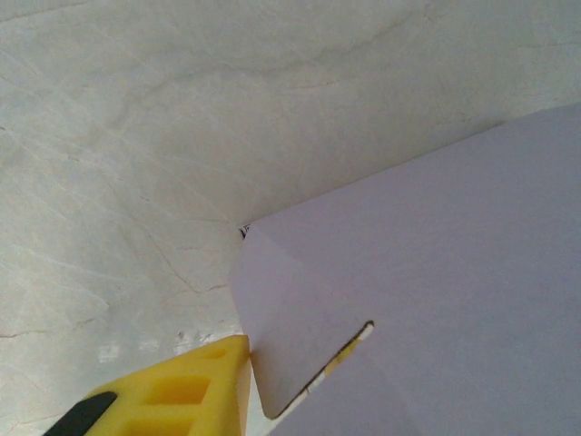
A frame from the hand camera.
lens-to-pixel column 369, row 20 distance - 21 centimeters.
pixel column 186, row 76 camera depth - 19 centimeters.
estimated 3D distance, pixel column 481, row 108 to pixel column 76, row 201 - 25 centimeters.
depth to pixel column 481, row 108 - 24 centimeters.
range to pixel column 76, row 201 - 18 centimeters.
